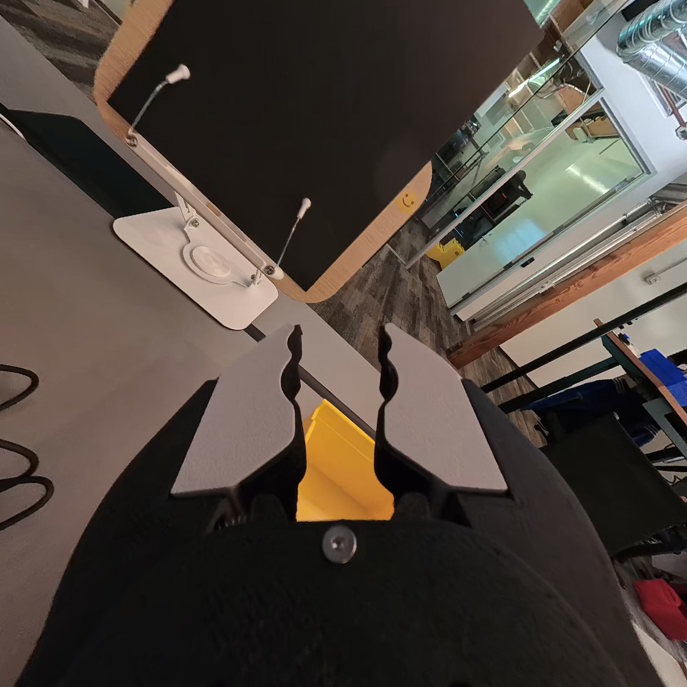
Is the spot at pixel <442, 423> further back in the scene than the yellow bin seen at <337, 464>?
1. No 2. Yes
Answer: 1.
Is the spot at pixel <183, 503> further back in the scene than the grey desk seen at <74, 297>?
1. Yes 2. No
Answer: 2.
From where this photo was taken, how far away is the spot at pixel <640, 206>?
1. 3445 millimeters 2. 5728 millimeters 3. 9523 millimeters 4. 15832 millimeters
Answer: 1.
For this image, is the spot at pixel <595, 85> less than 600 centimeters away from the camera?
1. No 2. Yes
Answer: 2.
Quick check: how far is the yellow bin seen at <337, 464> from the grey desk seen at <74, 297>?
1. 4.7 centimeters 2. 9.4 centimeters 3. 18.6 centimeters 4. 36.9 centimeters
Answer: 4.
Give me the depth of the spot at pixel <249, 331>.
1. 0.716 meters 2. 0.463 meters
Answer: 2.
